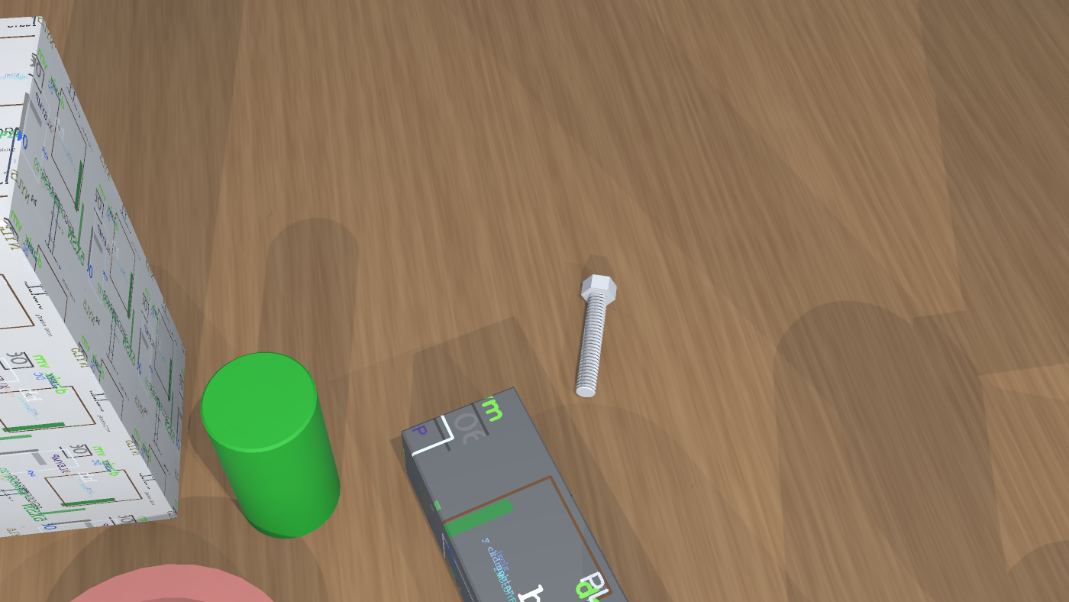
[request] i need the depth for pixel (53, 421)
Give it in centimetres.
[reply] 33.4
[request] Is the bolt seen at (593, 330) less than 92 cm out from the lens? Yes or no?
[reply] yes
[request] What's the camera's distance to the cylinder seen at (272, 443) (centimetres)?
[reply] 34.2
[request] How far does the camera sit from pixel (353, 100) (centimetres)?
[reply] 52.5
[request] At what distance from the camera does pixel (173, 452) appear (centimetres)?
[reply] 40.6
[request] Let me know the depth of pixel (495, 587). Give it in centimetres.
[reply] 35.6
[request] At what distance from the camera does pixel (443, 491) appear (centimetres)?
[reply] 37.4
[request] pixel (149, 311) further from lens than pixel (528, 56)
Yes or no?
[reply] no
